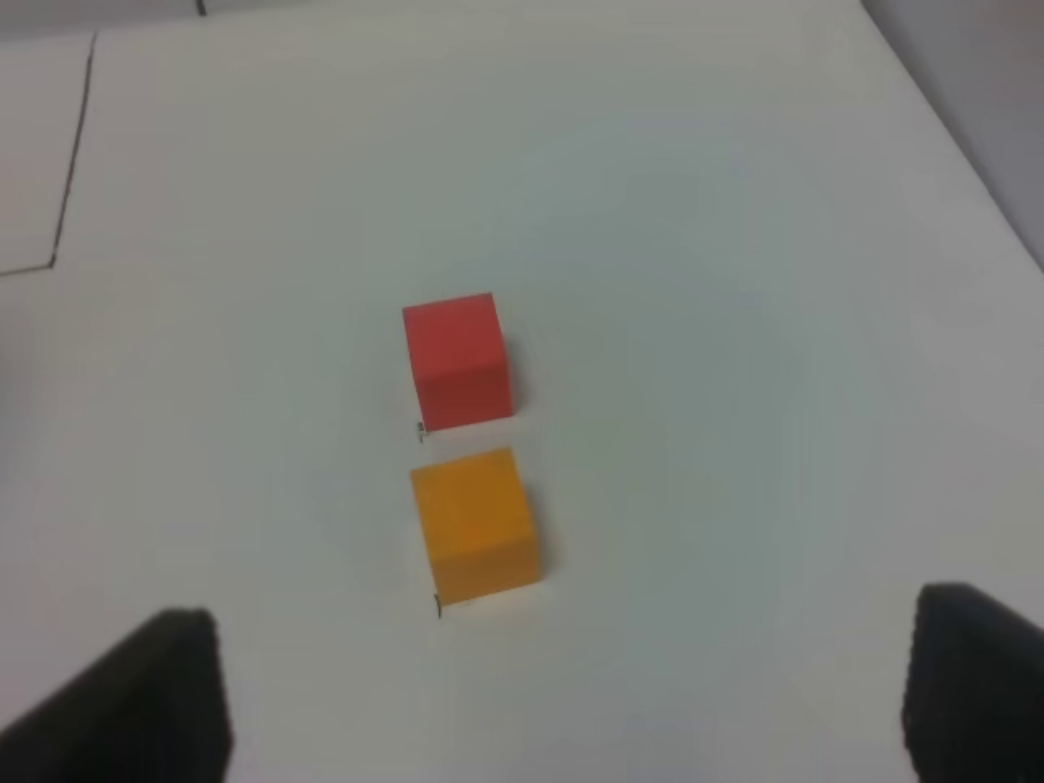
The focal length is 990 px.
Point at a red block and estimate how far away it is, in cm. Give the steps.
Location: (454, 341)
Edges: (447, 301), (471, 423)
Size in the image = sqrt((471 - 447)**2 + (423 - 301)**2) = 124 px
Actual size ~ 5.6 cm
Depth = focal length * actual size / size in the image = 990 * 5.6 / 124 = 44.7 cm
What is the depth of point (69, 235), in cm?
54.6
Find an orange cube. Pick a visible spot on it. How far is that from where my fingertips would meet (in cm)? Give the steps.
Where the fingertips would meet: at (546, 640), depth ~ 12.0 cm
Orange cube: at (477, 521), depth ~ 37.2 cm
Ahead = object depth - fingertip depth = 37.2 - 12.0 = 25.2 cm
Right of the fingertips ~ -2.1 cm
Down from the fingertips ~ 1.8 cm
Distance = sqrt(ahead**2 + right**2 + down**2) = sqrt(25.2**2 + (-2.1)**2 + 1.8**2) = 25.4 cm
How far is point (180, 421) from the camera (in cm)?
46.1
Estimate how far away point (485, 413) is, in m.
0.448
